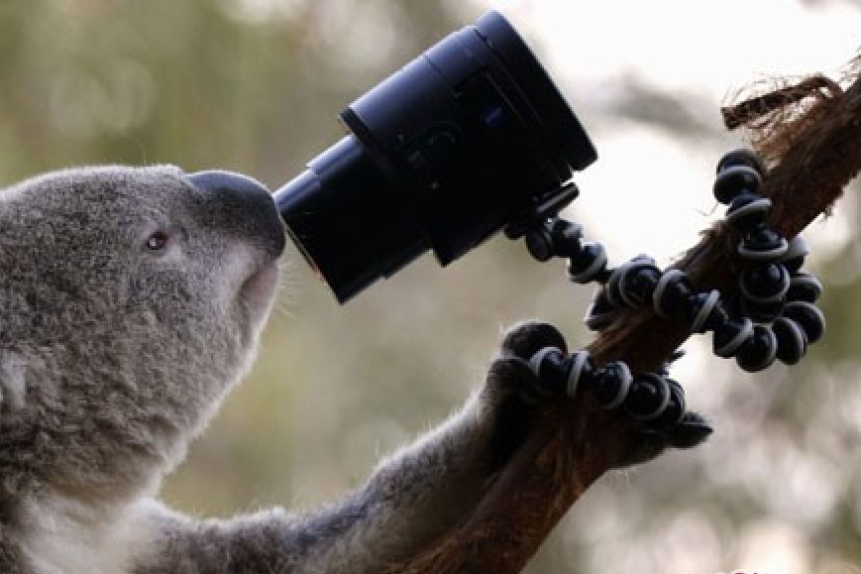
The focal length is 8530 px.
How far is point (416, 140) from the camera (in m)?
2.664
